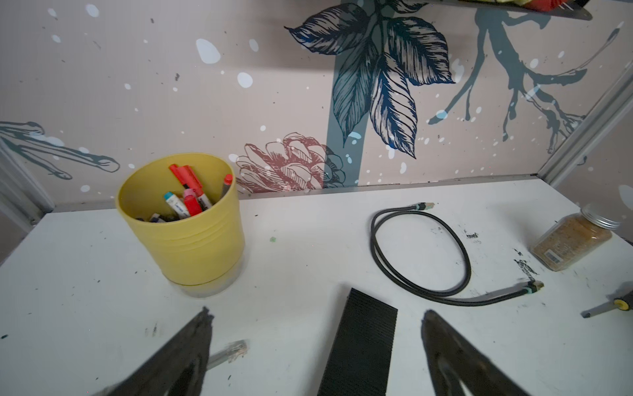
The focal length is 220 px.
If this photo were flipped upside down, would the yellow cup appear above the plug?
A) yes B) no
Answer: B
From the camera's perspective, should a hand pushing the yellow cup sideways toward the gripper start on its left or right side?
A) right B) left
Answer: B
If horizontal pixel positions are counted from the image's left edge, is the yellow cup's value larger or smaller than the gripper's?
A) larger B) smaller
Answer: B
